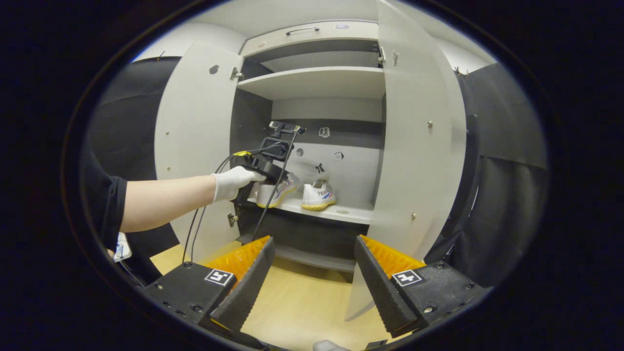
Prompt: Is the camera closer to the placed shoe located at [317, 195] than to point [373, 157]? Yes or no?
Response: Yes

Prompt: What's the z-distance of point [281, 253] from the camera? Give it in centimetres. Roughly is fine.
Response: It's about 48 cm away.

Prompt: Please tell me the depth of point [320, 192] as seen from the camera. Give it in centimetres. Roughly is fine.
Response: Approximately 46 cm.

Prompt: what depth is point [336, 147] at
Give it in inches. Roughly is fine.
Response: Depth: 25 in.

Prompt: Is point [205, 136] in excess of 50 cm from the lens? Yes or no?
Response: No

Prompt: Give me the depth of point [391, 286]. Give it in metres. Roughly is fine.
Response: I'd estimate 0.06 m.

